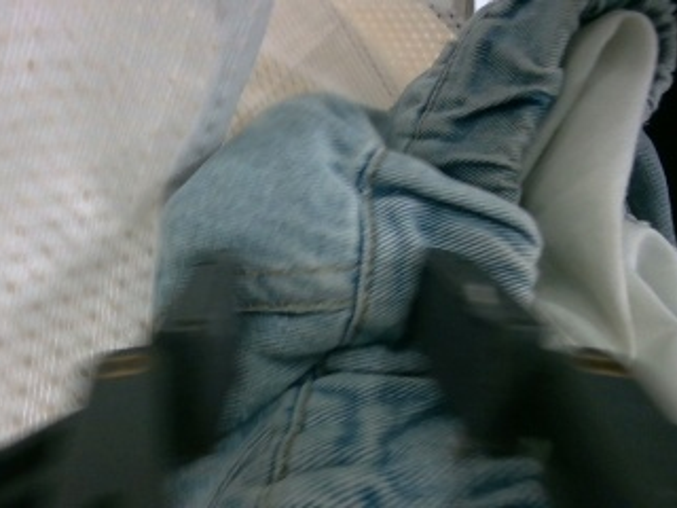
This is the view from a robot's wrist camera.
camera to the point at (273, 398) distance pls
Answer in m. A rough figure will do.
The photo places the point at (273, 398) at a depth of 0.09m.
camera to the point at (601, 87) distance pls
Answer in m. A rough figure will do.
In this image, the depth of the point at (601, 87) is roughly 0.13m.
Calculate the distance from the point at (386, 348) to the point at (485, 32). Answer in m. A rough figure will do.
The point at (386, 348) and the point at (485, 32) sit about 0.09m from each other.
